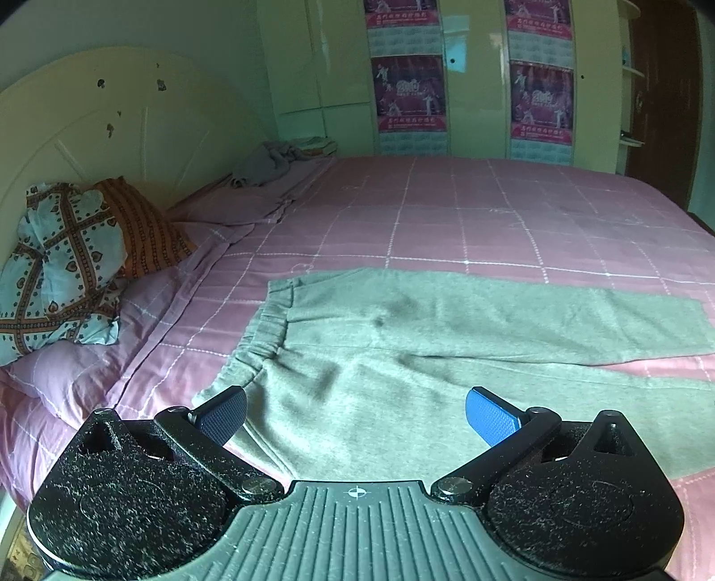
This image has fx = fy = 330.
How far does the camera sit from the pink checked bed at [447, 215]? Give it in cm. -> 76.4
How far apart are the pink checked bed at [447, 215] and point [133, 444] in real space, point to point? Give it in cm. -> 79.1
which is nearer, point [397, 280] or point [133, 444] -> point [133, 444]
Quick one: depth of point [474, 226]? Give it in cm. -> 69.9
Which is closer: point [490, 560], point [241, 482]? -> point [490, 560]
Of the two, point [107, 338] and point [111, 464], which is closest to the camera? -> point [111, 464]
